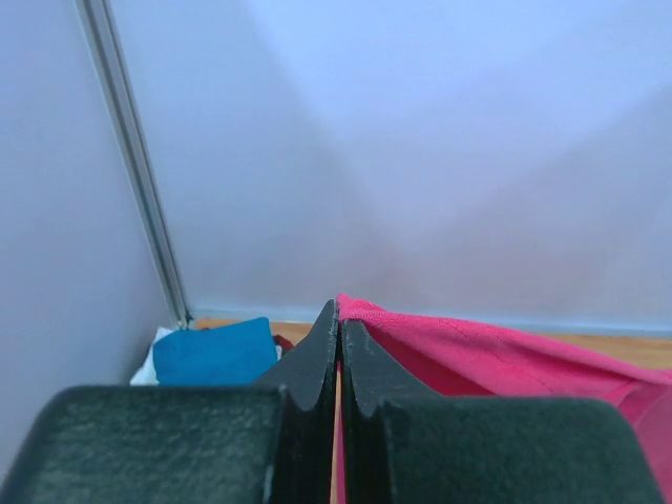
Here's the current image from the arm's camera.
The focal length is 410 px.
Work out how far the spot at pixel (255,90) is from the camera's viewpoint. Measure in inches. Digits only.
24.2
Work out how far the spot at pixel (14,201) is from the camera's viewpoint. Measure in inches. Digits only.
16.7
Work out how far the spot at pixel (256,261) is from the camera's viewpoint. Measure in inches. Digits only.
32.5
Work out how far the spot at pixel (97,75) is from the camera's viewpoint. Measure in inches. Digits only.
22.1
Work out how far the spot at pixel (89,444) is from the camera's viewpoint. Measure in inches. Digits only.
1.2
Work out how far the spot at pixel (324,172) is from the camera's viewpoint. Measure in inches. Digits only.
27.5
